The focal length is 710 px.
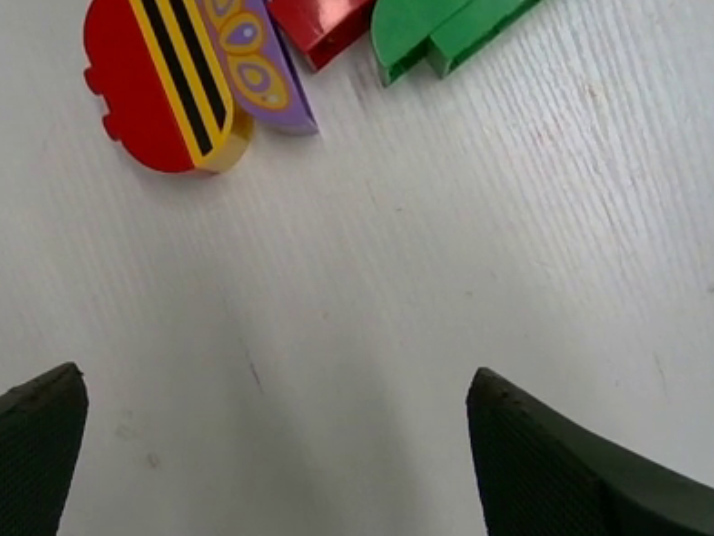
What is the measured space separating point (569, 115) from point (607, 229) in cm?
4.0

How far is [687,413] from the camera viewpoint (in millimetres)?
248

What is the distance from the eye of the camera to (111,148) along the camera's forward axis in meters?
0.253

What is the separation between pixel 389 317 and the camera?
9.90 inches

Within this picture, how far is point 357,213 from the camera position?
0.249 m

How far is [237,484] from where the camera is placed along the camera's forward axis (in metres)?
0.259

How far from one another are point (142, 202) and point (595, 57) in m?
0.162

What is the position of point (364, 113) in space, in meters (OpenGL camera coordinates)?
(0.002, 0.052, -0.247)

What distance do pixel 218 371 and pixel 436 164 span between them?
107 mm

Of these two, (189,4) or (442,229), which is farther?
(442,229)

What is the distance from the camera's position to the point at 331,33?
219 mm

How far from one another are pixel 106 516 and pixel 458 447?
0.449 ft

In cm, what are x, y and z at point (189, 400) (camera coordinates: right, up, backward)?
(-6.2, -4.9, -25.8)

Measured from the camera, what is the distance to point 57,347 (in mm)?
259

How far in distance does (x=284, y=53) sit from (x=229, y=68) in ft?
0.056

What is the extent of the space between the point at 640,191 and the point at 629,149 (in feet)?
0.047

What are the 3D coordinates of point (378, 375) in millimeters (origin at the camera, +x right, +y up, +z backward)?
(7, -38, -253)

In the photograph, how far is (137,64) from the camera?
219mm

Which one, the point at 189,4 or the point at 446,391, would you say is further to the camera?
the point at 446,391

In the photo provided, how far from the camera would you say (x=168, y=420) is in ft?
0.849
